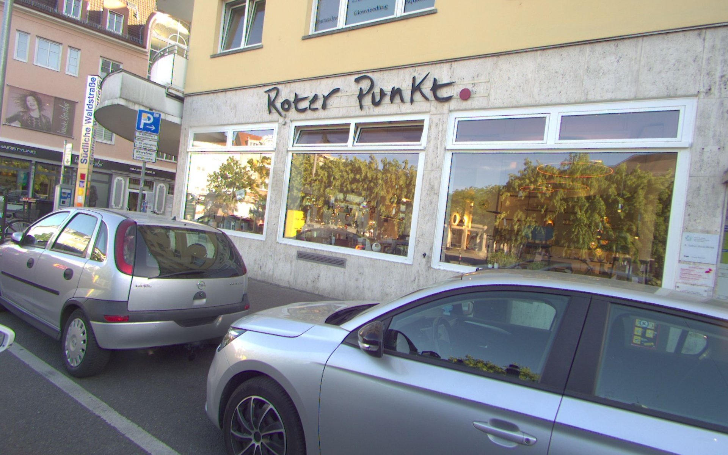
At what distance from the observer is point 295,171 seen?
27.7 feet

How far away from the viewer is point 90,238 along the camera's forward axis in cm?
342

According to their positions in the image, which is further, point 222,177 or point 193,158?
point 222,177

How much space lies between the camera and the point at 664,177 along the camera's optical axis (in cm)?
693

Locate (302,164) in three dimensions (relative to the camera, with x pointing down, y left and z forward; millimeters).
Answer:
(-1622, 1461, 8607)

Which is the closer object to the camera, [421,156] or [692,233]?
[692,233]

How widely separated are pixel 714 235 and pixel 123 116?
12657 millimetres

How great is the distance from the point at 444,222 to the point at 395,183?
255 inches

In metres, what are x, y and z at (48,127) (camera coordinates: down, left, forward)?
(-6.17, 18.38, 21.70)

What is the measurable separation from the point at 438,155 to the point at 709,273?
3941 millimetres

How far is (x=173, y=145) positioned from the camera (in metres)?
13.5

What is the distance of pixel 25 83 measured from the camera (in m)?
21.0

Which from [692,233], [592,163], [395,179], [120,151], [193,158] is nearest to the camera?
[692,233]

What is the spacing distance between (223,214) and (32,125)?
2002 cm

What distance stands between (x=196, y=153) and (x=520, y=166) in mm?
8392

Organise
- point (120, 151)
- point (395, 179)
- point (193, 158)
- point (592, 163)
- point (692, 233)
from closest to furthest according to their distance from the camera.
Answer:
1. point (692, 233)
2. point (592, 163)
3. point (193, 158)
4. point (395, 179)
5. point (120, 151)

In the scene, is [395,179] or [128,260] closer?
[128,260]

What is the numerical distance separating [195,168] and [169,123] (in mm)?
1361

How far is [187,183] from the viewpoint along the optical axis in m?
10.0

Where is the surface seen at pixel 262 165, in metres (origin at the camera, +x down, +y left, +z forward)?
(-2.97, 4.38, 15.95)

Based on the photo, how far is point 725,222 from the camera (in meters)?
4.55

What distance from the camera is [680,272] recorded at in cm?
477

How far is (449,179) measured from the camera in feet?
20.7
